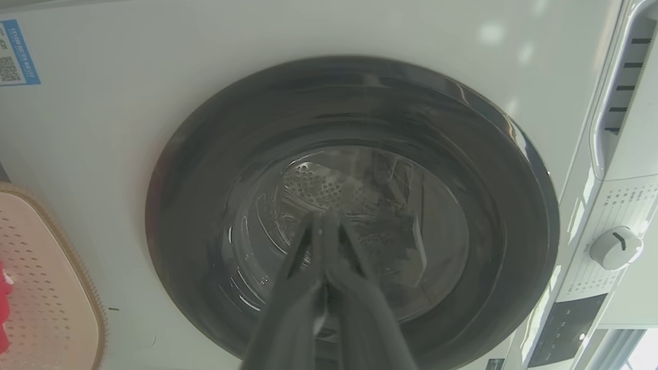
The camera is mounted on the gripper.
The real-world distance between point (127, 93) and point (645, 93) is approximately 54.7 cm.
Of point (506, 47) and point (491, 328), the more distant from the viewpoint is point (491, 328).
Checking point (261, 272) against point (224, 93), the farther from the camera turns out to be point (261, 272).
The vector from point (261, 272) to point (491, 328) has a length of 30.6 cm.
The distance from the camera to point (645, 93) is 37.1 cm.
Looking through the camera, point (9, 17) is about 38.1 cm away.
